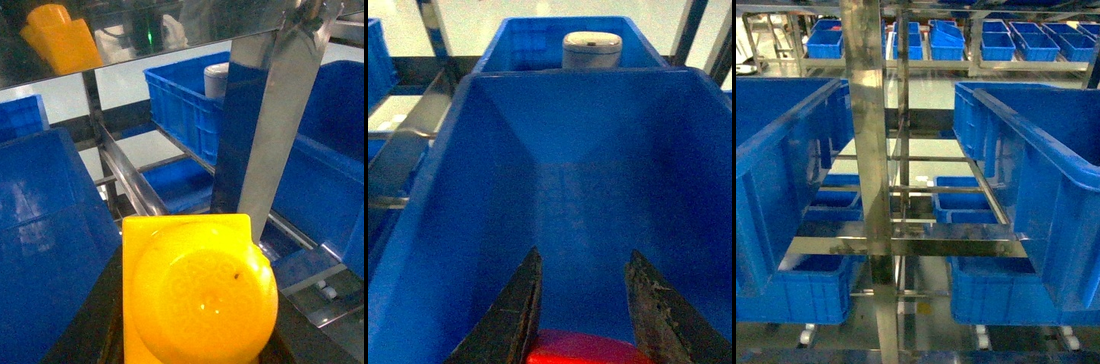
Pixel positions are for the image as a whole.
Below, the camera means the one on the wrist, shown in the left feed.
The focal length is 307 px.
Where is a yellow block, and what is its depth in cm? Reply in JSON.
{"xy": [197, 292], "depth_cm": 6.1}
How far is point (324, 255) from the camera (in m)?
0.47
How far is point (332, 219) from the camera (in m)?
0.44
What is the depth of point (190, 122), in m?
0.76
